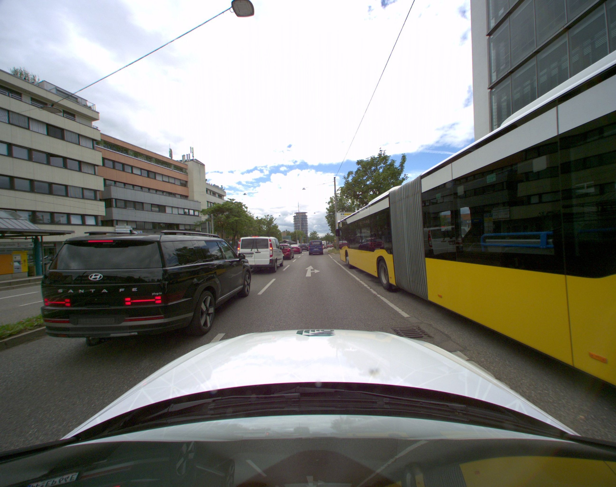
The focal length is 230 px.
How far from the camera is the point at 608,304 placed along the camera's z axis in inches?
72.6

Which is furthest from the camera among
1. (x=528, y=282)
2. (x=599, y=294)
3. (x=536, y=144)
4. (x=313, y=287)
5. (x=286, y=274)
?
(x=286, y=274)

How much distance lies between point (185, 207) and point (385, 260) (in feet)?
197

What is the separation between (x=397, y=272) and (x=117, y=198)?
52462mm

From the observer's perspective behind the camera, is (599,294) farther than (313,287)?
No

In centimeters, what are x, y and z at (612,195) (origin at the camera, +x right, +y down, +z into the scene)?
(478, -73, 367)

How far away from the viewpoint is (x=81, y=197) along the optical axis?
109ft

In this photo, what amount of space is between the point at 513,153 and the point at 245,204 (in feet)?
189

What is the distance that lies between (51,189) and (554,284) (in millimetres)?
46804

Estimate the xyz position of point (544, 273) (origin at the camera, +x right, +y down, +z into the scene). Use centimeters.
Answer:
(234, 31, 232)

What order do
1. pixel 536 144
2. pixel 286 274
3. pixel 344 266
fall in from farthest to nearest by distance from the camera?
pixel 344 266 > pixel 286 274 > pixel 536 144

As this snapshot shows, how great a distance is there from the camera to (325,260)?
19.5m

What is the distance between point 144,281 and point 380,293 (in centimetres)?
571

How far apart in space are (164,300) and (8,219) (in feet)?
85.7

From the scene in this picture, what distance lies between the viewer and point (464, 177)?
133 inches

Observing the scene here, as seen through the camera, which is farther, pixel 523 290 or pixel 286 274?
pixel 286 274

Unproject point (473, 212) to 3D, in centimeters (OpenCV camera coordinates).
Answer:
(445, -81, 636)

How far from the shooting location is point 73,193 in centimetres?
3238

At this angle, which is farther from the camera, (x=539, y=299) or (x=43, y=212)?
(x=43, y=212)

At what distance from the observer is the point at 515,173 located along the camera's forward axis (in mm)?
4462

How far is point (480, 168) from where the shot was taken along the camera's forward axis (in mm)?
3062

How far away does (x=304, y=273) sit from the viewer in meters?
11.8

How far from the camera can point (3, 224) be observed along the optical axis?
17.1 metres
